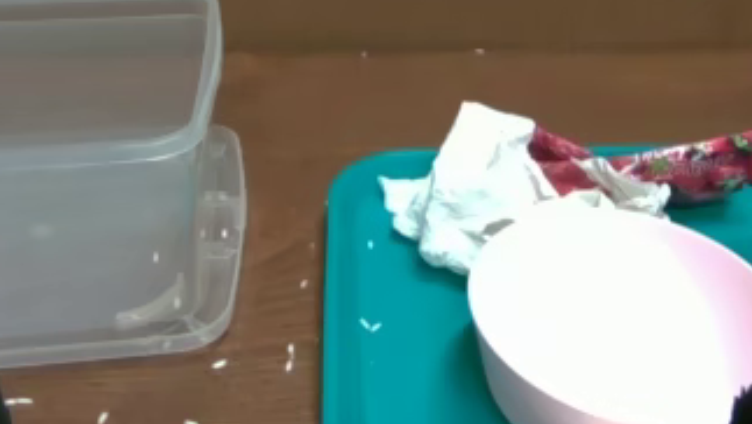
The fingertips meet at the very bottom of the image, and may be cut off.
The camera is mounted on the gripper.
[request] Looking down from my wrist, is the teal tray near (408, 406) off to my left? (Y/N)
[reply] N
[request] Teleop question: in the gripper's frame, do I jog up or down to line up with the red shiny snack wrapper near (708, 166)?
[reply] down
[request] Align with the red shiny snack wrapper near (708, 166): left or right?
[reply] right
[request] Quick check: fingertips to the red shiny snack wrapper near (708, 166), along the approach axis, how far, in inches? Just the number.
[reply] 10.8
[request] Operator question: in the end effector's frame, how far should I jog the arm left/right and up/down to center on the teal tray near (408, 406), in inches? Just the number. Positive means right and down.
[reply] [0.6, 6.2]
